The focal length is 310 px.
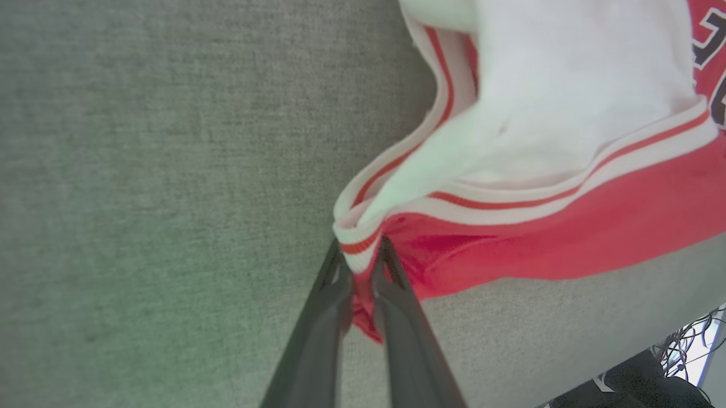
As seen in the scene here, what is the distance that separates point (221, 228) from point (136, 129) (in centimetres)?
3.6

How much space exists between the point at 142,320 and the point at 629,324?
0.306 metres

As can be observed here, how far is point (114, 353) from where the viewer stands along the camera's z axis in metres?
0.100

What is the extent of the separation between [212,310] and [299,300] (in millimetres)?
30

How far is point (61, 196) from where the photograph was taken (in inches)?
3.19

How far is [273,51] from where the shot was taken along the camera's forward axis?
0.284ft

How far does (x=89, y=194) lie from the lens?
0.083 metres

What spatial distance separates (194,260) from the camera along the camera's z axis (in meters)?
0.098

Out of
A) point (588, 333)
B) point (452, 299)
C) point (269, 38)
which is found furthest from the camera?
point (588, 333)

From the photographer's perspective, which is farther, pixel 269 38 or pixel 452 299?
pixel 452 299

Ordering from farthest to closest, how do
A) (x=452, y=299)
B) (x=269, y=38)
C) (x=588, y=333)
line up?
(x=588, y=333) > (x=452, y=299) > (x=269, y=38)

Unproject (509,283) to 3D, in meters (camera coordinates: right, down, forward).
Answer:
(0.072, 0.040, 0.151)

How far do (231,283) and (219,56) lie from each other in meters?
0.071

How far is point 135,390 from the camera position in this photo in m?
0.107

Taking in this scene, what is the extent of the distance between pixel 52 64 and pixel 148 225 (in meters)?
0.047

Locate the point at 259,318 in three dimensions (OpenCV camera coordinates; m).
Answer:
(-0.038, 0.042, 0.113)

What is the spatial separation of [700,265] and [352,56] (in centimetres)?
34.6

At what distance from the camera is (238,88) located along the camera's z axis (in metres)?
0.086

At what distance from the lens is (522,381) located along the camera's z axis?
0.194 m

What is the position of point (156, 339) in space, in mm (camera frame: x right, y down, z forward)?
(-70, 46, 103)

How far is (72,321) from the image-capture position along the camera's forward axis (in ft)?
0.304

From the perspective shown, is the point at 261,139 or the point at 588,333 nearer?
the point at 261,139

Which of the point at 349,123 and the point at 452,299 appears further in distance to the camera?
the point at 452,299
